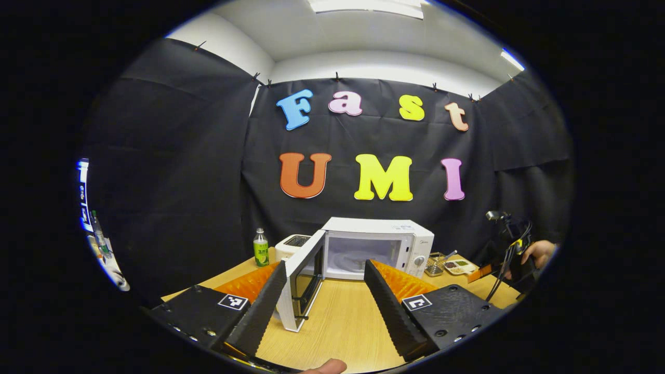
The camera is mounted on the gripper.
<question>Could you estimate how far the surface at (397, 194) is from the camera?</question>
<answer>about 89.7cm</answer>
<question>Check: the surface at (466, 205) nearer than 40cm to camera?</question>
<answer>no</answer>
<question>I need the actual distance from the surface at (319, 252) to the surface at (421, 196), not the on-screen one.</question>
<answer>about 69.5cm</answer>
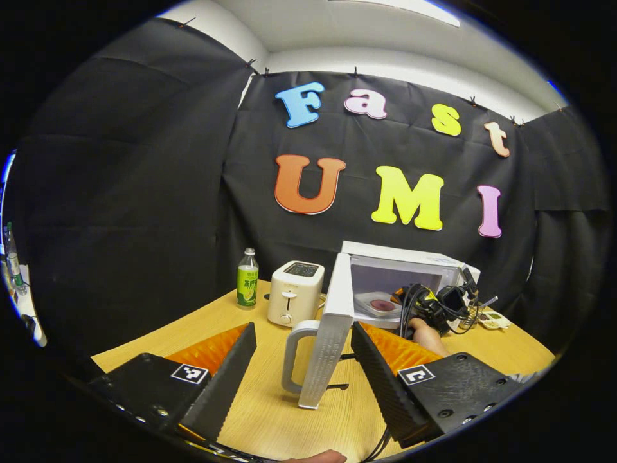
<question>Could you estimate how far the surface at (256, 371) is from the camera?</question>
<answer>about 29.8cm</answer>
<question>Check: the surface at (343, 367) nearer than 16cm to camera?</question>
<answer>no</answer>
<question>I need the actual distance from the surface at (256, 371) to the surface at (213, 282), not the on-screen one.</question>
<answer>about 72.3cm</answer>
